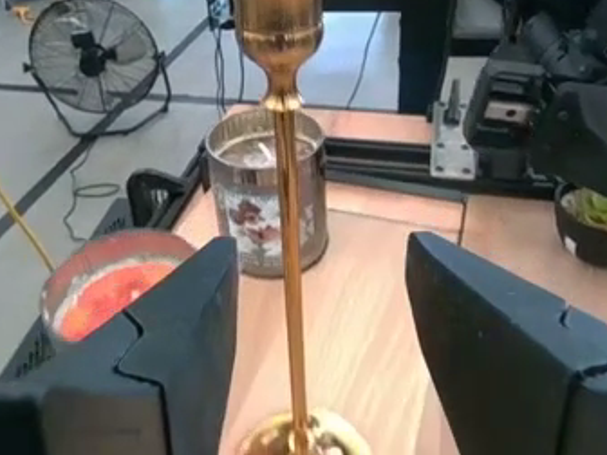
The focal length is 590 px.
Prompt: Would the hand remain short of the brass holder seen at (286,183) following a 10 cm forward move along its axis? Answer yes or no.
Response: no

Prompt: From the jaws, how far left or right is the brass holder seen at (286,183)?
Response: left: 0.3 cm

